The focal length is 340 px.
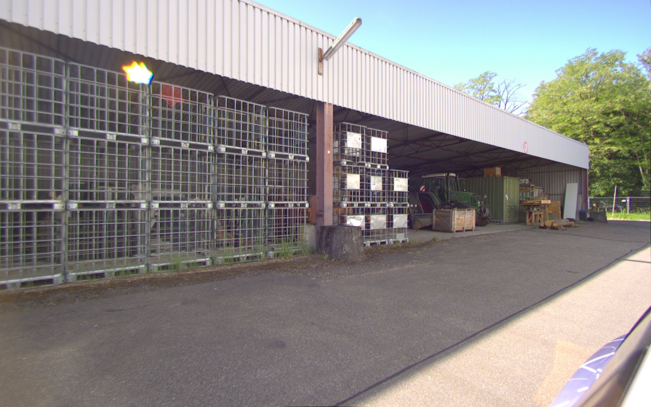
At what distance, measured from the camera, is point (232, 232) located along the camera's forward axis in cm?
837

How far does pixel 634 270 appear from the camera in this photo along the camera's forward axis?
711cm

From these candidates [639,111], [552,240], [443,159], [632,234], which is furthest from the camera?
[639,111]

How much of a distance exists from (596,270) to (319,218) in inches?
244

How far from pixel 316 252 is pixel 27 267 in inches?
218

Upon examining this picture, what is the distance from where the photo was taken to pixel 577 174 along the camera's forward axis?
26.5 meters

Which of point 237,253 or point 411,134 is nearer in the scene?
point 237,253

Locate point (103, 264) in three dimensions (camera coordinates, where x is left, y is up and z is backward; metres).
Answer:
(3.88, -1.11, -6.02)

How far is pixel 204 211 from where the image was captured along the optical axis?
8.05 meters

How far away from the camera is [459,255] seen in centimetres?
874

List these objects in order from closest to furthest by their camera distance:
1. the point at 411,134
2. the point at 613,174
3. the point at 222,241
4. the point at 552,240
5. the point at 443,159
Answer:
the point at 222,241, the point at 552,240, the point at 411,134, the point at 443,159, the point at 613,174

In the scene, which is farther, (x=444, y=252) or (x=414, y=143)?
(x=414, y=143)

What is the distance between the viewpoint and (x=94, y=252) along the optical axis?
223 inches

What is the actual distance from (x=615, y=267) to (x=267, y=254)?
7.74 metres

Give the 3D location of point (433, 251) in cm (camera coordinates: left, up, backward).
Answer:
(-318, -140, -950)

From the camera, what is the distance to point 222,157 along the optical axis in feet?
26.6

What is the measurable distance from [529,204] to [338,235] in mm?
18082

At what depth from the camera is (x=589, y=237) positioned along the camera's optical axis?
1317 centimetres

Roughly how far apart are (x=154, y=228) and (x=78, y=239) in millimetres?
1508

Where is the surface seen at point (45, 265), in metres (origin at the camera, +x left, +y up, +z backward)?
(5.03, -1.15, -6.15)

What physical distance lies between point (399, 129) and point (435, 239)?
28.1 ft

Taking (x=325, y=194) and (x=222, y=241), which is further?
(x=325, y=194)

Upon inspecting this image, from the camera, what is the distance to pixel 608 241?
480 inches
